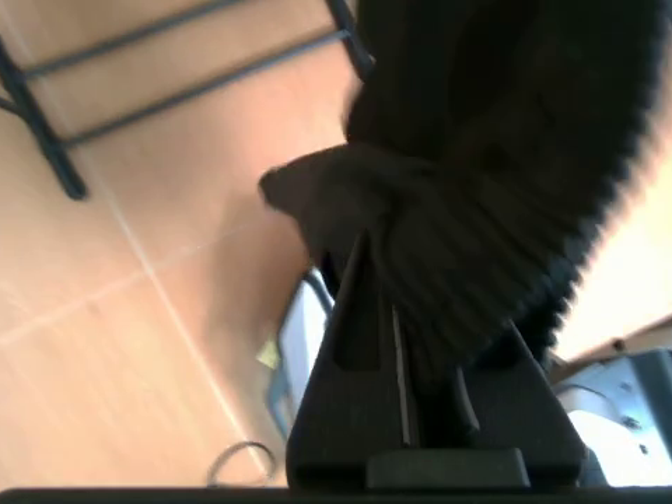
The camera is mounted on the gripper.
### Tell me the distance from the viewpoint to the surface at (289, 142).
Maybe 118.1 cm.

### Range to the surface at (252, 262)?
I'd estimate 119.3 cm.

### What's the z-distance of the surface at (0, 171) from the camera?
The surface at (0, 171) sits about 110.2 cm away.

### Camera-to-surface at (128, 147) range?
It's roughly 113.2 cm from the lens.

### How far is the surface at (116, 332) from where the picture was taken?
Somewhere near 116.1 cm.

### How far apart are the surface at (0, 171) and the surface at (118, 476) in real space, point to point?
Just about 77.6 cm.

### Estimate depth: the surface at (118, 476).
It's roughly 117.2 cm from the lens.

